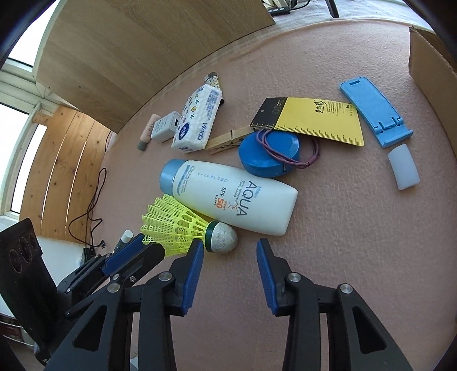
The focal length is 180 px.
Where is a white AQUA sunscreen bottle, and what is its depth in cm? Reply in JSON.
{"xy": [231, 200], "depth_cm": 13.2}
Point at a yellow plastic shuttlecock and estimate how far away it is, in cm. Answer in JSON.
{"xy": [177, 225], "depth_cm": 14.0}
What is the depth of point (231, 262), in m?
0.148
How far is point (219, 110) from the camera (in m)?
0.202
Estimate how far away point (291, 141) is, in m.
0.127
